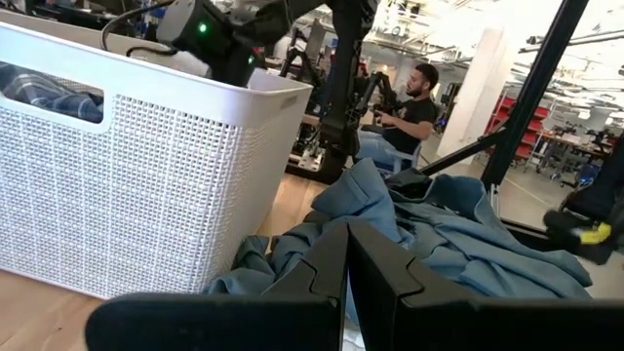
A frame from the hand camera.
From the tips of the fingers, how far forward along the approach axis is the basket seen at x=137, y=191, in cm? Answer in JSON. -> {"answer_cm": 10.8}
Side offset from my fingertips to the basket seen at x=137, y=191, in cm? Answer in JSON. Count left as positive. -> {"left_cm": 13.5}
